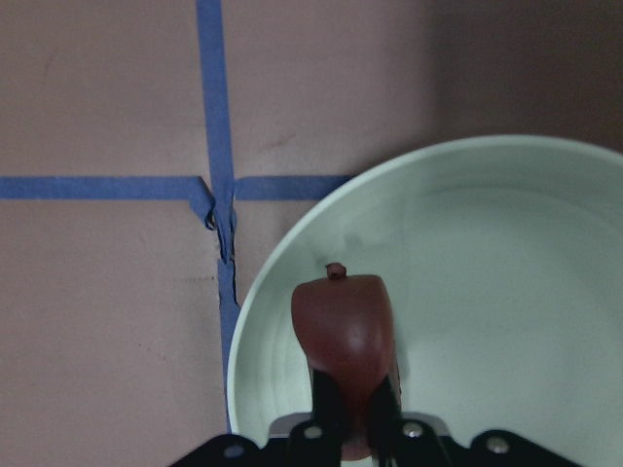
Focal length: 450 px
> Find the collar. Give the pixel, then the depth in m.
Not in frame
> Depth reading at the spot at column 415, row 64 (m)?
0.171
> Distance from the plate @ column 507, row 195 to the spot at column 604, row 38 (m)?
0.065
